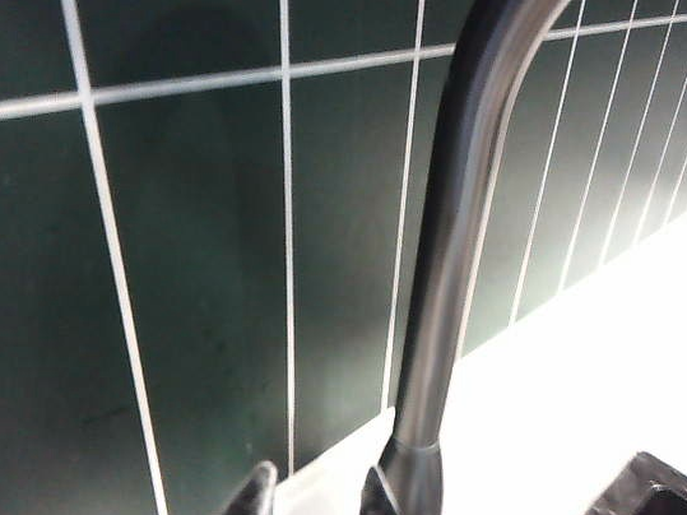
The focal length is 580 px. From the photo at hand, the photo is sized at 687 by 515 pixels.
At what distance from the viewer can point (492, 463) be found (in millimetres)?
439

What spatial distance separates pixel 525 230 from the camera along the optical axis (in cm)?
43.2

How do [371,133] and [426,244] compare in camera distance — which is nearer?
[426,244]

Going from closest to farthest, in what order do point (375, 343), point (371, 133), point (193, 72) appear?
1. point (193, 72)
2. point (371, 133)
3. point (375, 343)

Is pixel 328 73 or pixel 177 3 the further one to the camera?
pixel 328 73

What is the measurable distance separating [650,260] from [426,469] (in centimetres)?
49.2

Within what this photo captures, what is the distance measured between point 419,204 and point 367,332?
0.081 m

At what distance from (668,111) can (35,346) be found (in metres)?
0.546

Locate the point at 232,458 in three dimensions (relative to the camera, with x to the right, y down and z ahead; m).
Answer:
(-0.058, 0.105, 0.306)

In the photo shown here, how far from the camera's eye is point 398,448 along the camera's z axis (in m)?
0.263

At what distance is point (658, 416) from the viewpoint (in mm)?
484

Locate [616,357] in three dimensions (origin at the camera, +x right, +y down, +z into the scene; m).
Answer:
(0.264, 0.097, 0.549)

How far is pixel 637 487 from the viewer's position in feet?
1.351

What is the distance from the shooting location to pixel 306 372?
1.038 ft

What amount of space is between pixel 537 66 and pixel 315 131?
0.181 m

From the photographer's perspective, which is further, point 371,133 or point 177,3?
point 371,133

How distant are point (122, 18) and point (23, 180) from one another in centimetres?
5.8

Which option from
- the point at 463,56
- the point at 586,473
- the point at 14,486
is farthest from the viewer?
the point at 586,473

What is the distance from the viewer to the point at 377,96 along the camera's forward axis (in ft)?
0.877

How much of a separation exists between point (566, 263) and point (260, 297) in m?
0.344

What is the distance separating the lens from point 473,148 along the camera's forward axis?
0.187m

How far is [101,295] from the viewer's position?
216 mm

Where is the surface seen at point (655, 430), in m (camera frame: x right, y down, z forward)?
(0.259, 0.143, 0.469)
